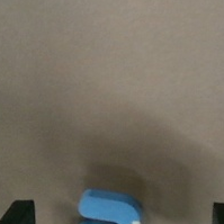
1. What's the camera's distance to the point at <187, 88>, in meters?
0.162m
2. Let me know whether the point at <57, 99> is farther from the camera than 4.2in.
yes
